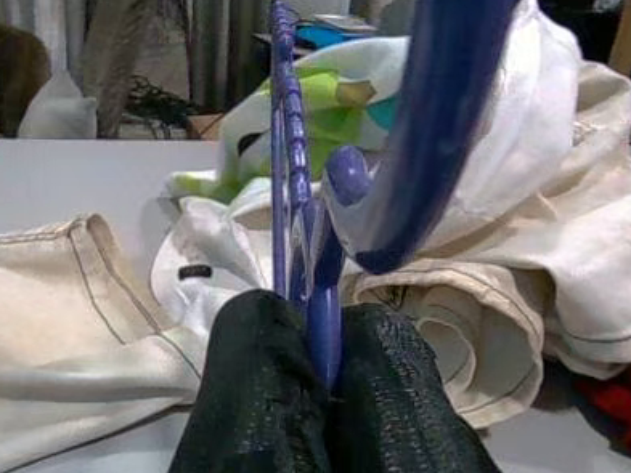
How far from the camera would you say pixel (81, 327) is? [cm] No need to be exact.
37 cm
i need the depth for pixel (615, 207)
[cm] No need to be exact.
37 cm
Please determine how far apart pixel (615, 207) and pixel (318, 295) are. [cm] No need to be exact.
33 cm
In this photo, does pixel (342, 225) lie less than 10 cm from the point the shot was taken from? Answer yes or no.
Yes
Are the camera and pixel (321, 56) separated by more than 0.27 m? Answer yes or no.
Yes
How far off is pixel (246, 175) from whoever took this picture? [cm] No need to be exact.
49 cm
